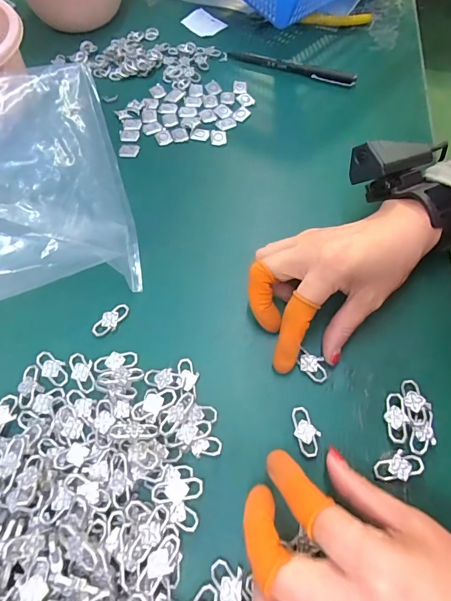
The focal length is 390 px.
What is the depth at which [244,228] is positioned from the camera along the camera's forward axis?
1.165 feet

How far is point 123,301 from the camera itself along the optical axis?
12.48 inches

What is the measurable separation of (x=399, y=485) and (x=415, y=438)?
3.2 centimetres

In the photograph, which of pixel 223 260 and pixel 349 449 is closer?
pixel 349 449

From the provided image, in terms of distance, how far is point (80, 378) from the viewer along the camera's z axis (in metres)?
0.29

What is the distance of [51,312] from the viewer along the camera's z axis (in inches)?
12.44

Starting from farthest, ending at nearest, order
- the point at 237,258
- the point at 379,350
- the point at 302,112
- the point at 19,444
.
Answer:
the point at 302,112 > the point at 237,258 > the point at 379,350 > the point at 19,444

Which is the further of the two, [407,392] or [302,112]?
[302,112]

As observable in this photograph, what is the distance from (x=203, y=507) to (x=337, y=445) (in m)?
0.10

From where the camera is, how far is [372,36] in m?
0.46

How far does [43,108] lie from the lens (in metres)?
0.33

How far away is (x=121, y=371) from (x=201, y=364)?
0.189ft

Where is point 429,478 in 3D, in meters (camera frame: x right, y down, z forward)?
(0.130, 0.111, 0.263)

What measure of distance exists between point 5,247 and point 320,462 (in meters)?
0.25

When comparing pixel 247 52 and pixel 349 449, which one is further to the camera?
pixel 247 52

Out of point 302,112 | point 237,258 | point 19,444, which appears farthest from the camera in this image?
point 302,112

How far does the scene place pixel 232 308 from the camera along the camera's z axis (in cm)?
31.8

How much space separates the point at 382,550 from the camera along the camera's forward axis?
0.19 m

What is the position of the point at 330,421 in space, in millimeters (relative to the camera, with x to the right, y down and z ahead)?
(73, 81, 281)

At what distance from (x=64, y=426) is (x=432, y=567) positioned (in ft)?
0.72

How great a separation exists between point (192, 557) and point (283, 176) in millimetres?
313

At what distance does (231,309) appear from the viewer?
0.32 m

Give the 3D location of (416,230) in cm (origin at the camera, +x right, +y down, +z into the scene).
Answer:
(13.8, -5.2, 27.6)
